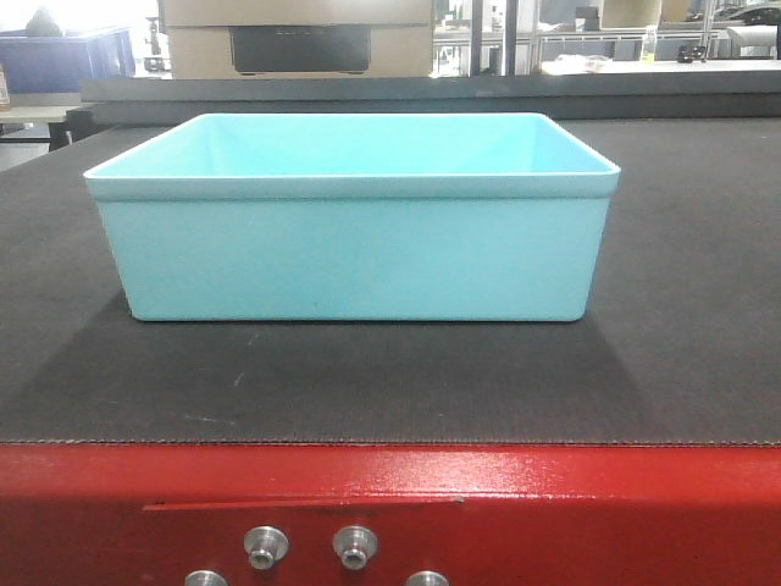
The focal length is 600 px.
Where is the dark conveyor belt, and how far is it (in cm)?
(679, 331), 38.2 cm
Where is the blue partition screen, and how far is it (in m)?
(31, 62), 1.752 m
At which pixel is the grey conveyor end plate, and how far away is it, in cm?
(582, 98), 107.1 cm
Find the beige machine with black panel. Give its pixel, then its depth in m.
(206, 38), 1.091 m
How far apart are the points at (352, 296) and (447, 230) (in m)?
0.075
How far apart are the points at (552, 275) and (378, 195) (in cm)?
11.8
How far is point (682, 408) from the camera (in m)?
0.304
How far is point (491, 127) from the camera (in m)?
0.564
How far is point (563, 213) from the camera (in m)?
0.356
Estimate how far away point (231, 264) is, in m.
0.378
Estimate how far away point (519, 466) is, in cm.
27.3
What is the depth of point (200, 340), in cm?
38.3
